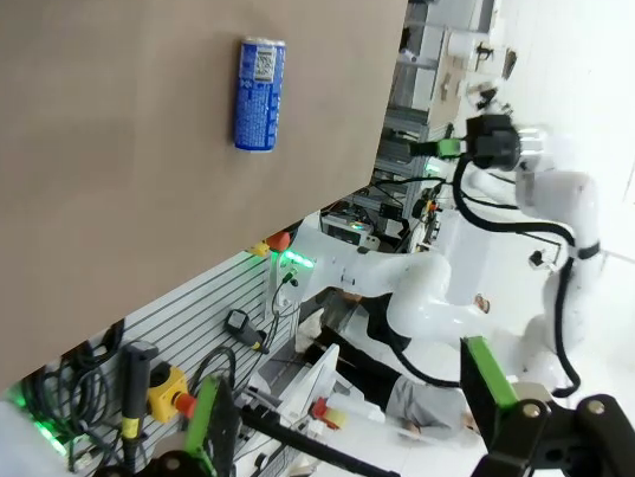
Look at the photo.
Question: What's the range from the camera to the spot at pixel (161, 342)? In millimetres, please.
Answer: 718 mm

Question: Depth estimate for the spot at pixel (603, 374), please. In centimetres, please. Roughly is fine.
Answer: 394 cm

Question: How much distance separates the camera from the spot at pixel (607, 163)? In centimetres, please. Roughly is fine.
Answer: 364 cm

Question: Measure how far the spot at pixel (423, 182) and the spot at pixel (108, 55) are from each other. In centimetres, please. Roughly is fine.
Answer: 248 cm

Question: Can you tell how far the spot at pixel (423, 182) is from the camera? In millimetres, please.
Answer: 2634 mm

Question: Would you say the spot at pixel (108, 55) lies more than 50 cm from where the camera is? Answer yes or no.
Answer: no

